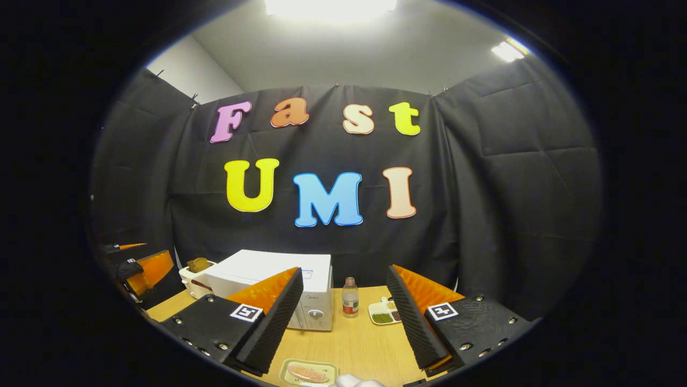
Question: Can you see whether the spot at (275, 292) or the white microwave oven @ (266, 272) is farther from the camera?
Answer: The white microwave oven @ (266, 272)

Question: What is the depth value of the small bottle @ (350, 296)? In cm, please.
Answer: 50.7 centimeters

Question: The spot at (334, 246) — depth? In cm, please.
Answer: 84.4 centimeters

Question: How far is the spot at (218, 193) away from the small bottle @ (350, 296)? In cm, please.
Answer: 90.0 centimeters

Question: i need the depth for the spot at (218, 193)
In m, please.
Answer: 0.793 meters

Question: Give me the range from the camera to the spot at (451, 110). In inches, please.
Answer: 32.3 inches

